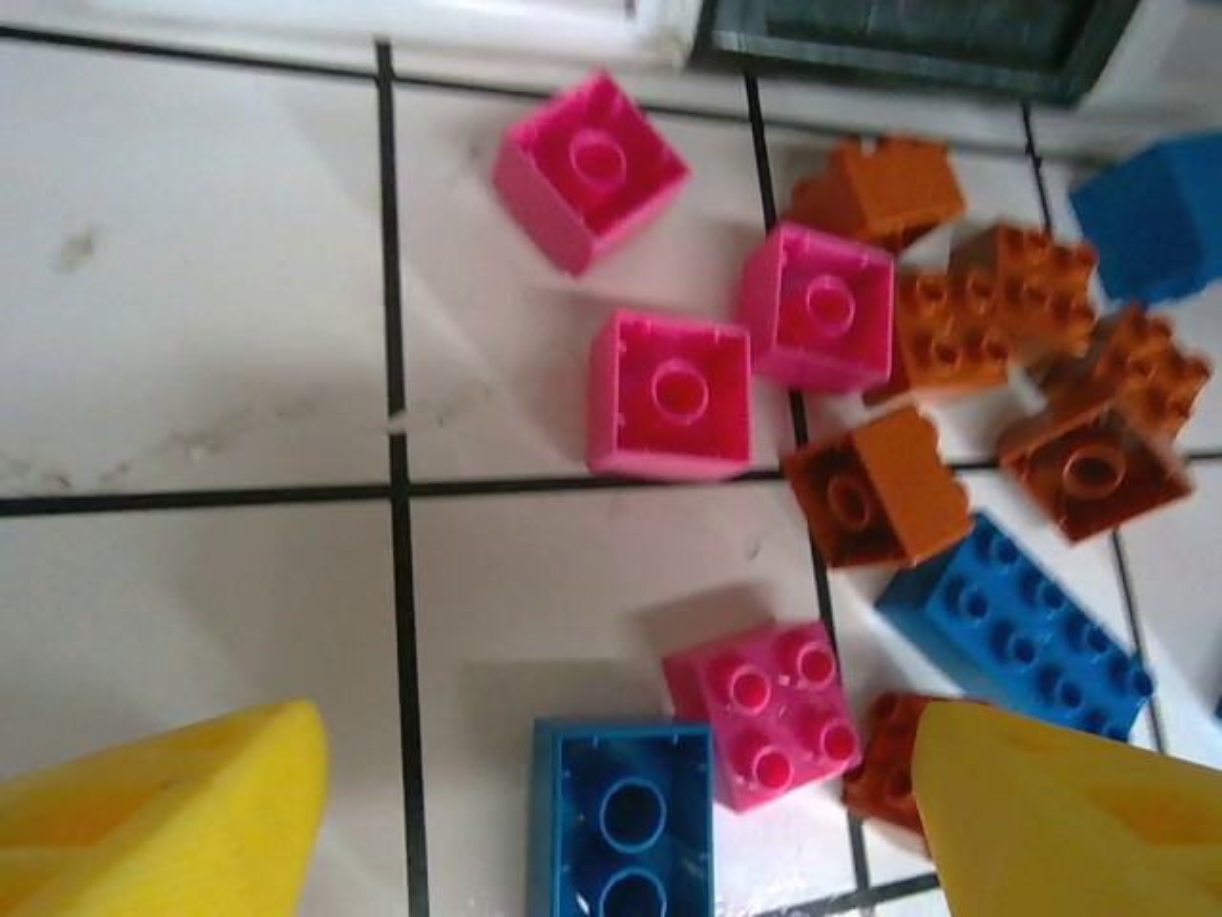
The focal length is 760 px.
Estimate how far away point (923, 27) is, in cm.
18.5
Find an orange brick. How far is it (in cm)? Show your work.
Location: (875, 491)
Endpoints: (810, 527), (946, 466)
Apparent size = √((946 - 810)² + (527 - 466)²) = 149 px
True size ≈ 3.6 cm
Depth = focal length · true size / apparent size = 760 · 3.6 / 149 = 18.4 cm
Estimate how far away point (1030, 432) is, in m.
0.199
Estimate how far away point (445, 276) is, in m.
0.174
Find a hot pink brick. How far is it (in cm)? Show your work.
Location: (816, 295)
Endpoints: (811, 389), (819, 232)
Apparent size = √((819 - 811)² + (389 - 232)²) = 157 px
True size ≈ 3.7 cm
Depth = focal length · true size / apparent size = 760 · 3.7 / 157 = 17.9 cm
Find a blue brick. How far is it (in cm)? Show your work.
Location: (621, 791)
Endpoints: (531, 818), (711, 818)
Apparent size = 711 - 531 = 180 px
True size ≈ 3.4 cm
Depth = focal length · true size / apparent size = 760 · 3.4 / 180 = 14.4 cm
